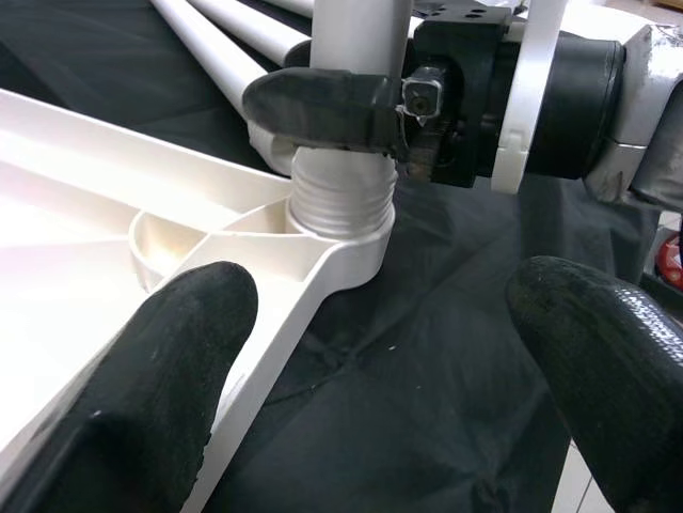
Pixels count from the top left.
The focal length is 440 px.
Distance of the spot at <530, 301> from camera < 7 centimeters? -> Nope
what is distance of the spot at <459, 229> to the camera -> Close to 27.0 centimeters.
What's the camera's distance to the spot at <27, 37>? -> It's roughly 43.3 centimeters from the lens.
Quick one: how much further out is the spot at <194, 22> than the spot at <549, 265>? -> The gap is 28.9 centimeters.
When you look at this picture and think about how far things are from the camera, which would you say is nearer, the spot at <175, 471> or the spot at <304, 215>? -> The spot at <175, 471> is in front.
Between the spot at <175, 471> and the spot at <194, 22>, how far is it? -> Roughly 40.6 centimeters in a straight line.
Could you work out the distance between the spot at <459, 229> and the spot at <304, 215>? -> Best guess: 11.5 centimeters.
